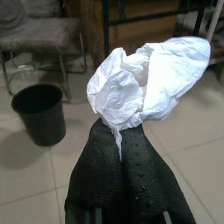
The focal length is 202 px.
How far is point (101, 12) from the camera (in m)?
1.106
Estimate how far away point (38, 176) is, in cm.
93.0
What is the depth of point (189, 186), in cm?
85.7
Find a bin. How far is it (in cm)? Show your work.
Position in the image: (39, 113)
Endpoints: (20, 117), (63, 113)
Size in pixels = sqrt((63 - 20)^2 + (117 - 113)^2) = 43 px
Real size ≈ 20.1 cm
Distance = focal length * real size / size in pixels = 202 * 20.1 / 43 = 94.4 cm
